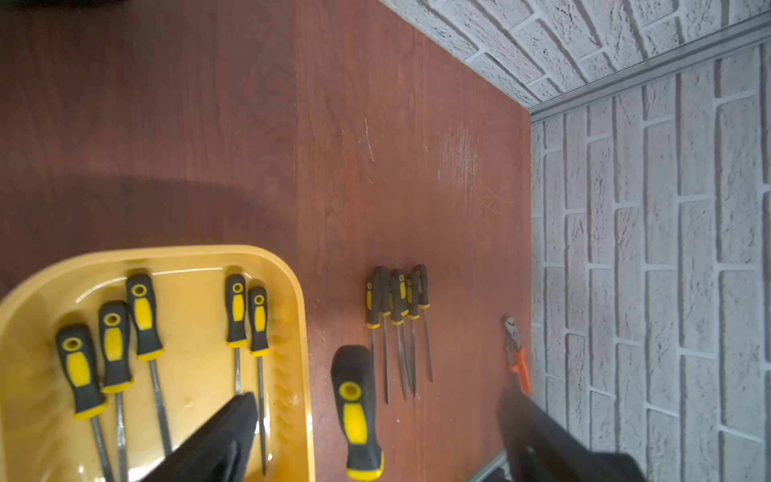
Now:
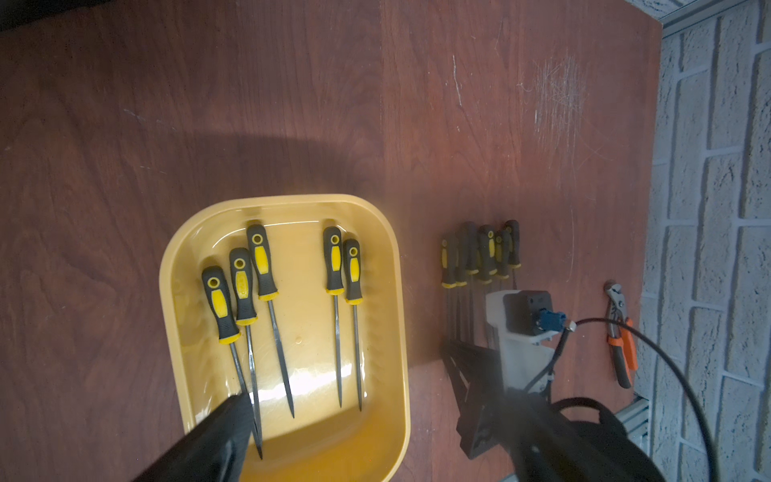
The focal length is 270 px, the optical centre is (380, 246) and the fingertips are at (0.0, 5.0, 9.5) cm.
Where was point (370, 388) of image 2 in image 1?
[276, 447]
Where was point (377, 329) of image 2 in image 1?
[283, 381]
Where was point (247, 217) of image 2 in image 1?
[129, 266]
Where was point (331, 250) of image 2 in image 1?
[233, 299]
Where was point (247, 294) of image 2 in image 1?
[120, 354]
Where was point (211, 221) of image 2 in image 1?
[74, 273]
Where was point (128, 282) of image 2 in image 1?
out of view
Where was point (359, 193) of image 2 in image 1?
[267, 241]
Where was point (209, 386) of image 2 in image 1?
[51, 476]
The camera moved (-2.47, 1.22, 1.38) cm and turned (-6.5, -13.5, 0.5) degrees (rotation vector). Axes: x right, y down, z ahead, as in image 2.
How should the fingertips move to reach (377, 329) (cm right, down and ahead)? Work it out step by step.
Same point in image 1: (283, 381)
Lens distortion: small
With the camera's turn undone = (283, 381) rotated by (6.5, 13.5, -0.5) degrees = (354, 339)
Parallax in x = 354 - 377 = -23 px
Pixels from centre = 354 - 380 = -26 px
Depth = (focal length * move right - pixels from centre * move ahead) / parallax = (270 * (-2.47) - (-26) * 1.38) / (-23) = (-666.9 - (-35.88)) / (-23) = -631.02 / (-23) = 27.4 cm
Right of the camera ~ -0.3 cm
Down from the camera ~ 7.9 cm
From the fingertips = (right, down, depth) - fingertips = (-0.3, 7.9, 27.4) - (0.0, 5.0, 9.5) = (-0.3, 2.9, 17.9) cm
Between the fingers? no
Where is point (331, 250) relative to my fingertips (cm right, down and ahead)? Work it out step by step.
Same point in image 1: (233, 299)
Lens distortion: small
With the camera's turn undone = (233, 299) rotated by (6.5, 13.5, -0.5) degrees = (309, 265)
Parallax in x = 309 - 331 = -22 px
Pixels from centre = 309 - 380 = -71 px
Depth = (focal length * move right - pixels from centre * move ahead) / parallax = (270 * (-2.47) - (-71) * 1.38) / (-22) = (-666.9 - (-97.98)) / (-22) = -568.92 / (-22) = 25.9 cm
Right of the camera = (x - centre x) * depth / focal length = (331 - 380) * 25.9 / 270 = -4.7 cm
Down from the camera = (y - centre y) * depth / focal length = (250 - 246) * 25.9 / 270 = 0.4 cm
From the fingertips = (right, down, depth) - fingertips = (-4.7, 0.4, 25.9) - (0.0, 5.0, 9.5) = (-4.7, -4.6, 16.4) cm
Between the fingers? no
